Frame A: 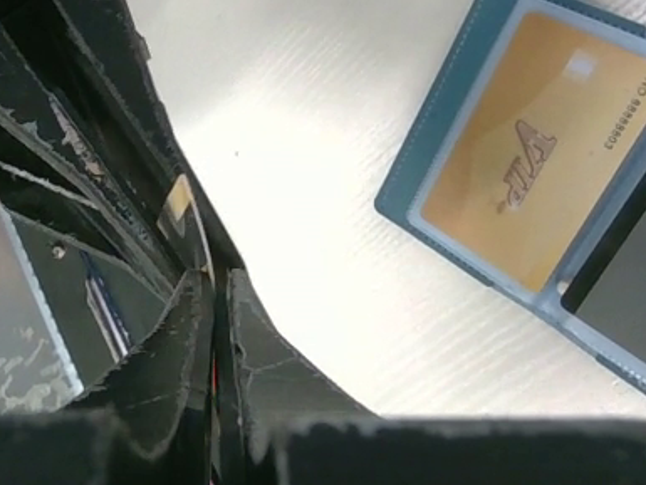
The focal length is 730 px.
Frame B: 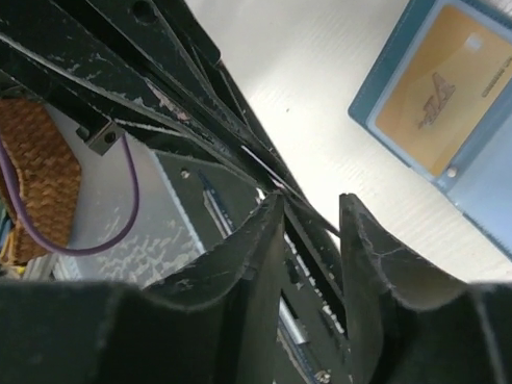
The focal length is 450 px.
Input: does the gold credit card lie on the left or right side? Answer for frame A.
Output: right
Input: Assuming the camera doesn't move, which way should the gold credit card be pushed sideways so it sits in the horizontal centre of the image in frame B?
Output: left
